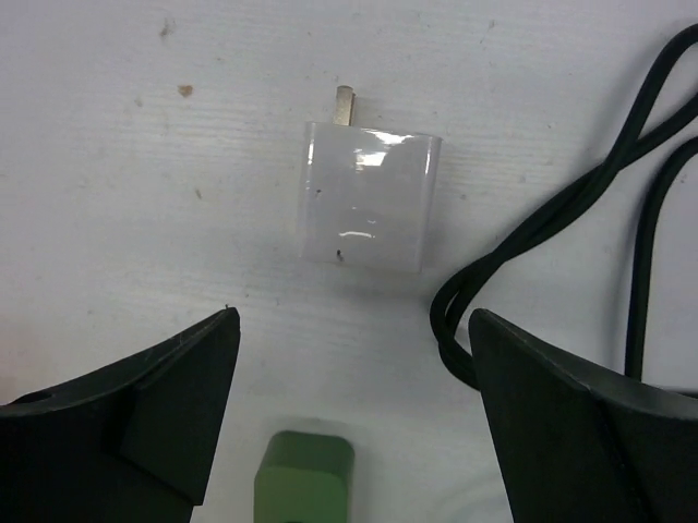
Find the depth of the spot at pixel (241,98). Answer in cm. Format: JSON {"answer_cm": 19.5}
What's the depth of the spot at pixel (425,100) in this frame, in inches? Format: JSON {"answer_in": 7.4}
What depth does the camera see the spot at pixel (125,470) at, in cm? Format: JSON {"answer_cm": 7.6}
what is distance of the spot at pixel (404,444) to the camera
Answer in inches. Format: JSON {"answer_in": 8.8}
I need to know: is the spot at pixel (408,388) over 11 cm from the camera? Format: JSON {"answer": true}
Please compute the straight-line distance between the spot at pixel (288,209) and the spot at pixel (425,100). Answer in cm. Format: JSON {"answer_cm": 8.0}
